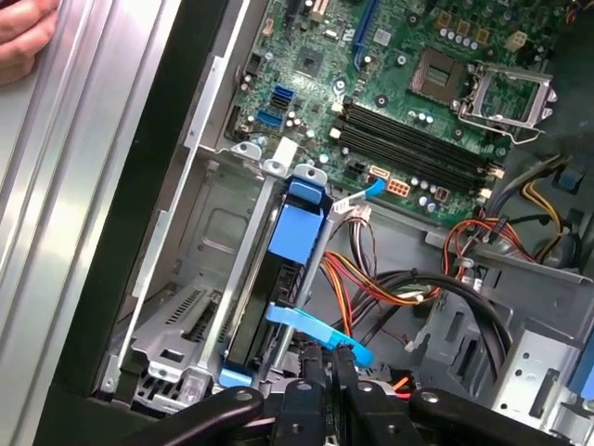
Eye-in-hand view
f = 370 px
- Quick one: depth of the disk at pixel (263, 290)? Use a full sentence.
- Measured from the camera, the disk at pixel (263, 290) is 19.6 cm away.
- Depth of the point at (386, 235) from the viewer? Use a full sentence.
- Seen from the camera, the point at (386, 235) lies at a depth of 34.7 cm.
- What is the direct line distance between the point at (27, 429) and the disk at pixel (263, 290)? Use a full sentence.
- The segment joining the point at (27, 429) and the disk at pixel (263, 290) has a length of 33.2 cm.
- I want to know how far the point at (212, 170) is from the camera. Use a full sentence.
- Along the camera's viewing axis, the point at (212, 170) is 33.9 cm out.
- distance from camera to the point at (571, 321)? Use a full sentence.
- In camera coordinates, the point at (571, 321) has a depth of 20.8 cm.
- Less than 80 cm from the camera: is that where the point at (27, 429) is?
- yes
